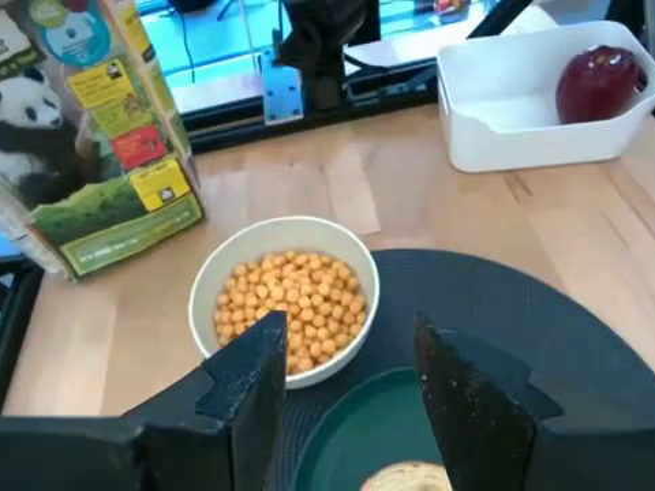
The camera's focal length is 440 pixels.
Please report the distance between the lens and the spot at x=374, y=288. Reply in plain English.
Its depth is about 338 mm.
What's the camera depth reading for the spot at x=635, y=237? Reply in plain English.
Estimated at 416 mm.
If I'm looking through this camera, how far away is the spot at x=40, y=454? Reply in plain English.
It's about 35 mm away.
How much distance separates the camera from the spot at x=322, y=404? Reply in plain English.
Its depth is about 355 mm.
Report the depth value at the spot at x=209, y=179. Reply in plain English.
It's 549 mm away.
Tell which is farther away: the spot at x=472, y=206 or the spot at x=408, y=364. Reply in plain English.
That's the spot at x=472, y=206.
